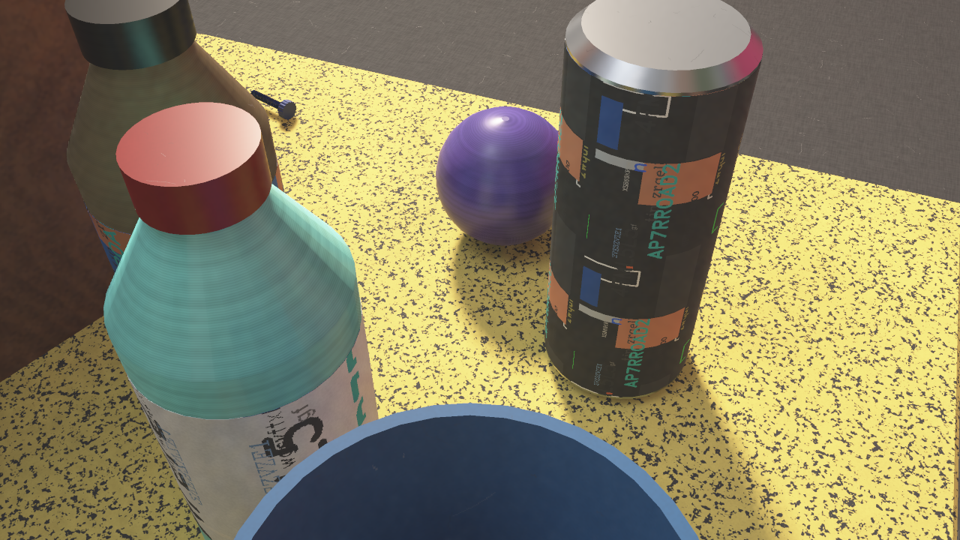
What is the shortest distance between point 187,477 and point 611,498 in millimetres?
120

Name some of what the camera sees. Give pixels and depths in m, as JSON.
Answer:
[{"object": "bottle", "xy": [232, 313], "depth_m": 0.189}, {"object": "ball", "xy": [499, 175], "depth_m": 0.326}]

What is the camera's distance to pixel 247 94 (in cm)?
25.5

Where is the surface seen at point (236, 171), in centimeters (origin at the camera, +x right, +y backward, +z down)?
(-5.0, -17.6, -2.0)

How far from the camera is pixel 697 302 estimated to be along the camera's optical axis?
0.28 meters

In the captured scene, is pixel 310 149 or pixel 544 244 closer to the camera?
pixel 544 244

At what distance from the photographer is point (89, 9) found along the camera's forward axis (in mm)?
218

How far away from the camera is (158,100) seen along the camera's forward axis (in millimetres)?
228

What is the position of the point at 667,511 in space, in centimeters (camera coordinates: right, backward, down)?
(3.3, -15.3, 4.3)

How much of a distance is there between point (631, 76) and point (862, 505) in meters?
0.16

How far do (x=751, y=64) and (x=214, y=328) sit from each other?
0.15 m

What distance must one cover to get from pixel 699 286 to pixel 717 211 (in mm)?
32

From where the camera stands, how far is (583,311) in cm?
28.0

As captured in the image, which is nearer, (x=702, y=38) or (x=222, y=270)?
(x=222, y=270)

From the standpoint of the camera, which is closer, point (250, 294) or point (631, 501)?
point (631, 501)

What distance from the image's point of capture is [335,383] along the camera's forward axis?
0.700 feet

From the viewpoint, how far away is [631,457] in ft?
0.95

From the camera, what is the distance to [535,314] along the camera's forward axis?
0.34 m
